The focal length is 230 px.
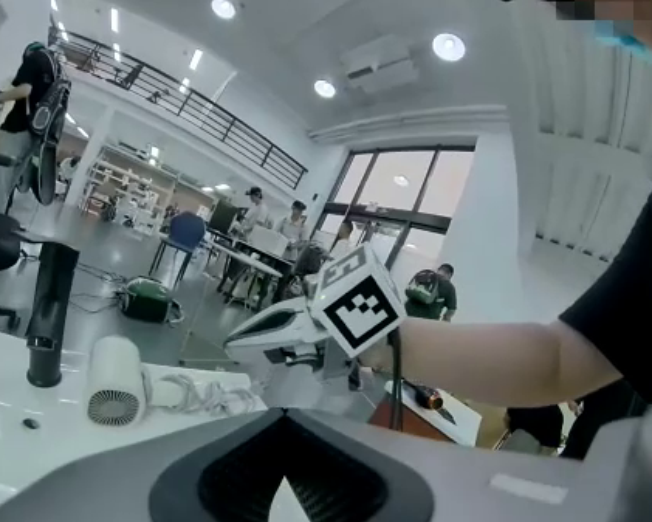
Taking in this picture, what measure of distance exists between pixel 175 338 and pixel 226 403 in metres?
1.23

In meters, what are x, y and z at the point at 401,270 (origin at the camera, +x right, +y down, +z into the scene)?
(1.373, 0.149, 4.252)

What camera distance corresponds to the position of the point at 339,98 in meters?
4.99

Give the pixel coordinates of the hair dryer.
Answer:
[113,383]

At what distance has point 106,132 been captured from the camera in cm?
306.2

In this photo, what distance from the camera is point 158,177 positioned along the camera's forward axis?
13.294 feet

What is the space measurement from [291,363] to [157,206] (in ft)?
17.12

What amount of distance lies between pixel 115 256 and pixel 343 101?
5468 mm

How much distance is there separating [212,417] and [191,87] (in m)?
5.90

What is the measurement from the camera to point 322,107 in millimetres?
5408

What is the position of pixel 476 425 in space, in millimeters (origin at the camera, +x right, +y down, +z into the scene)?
(696, 679, 817)

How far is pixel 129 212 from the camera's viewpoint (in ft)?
11.91

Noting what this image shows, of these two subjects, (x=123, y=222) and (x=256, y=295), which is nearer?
(x=256, y=295)

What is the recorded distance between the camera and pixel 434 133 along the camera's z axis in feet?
14.07

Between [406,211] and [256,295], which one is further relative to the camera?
[406,211]

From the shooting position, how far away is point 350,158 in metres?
6.08

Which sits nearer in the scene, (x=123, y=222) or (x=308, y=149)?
(x=123, y=222)

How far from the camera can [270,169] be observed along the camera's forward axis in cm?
569.0
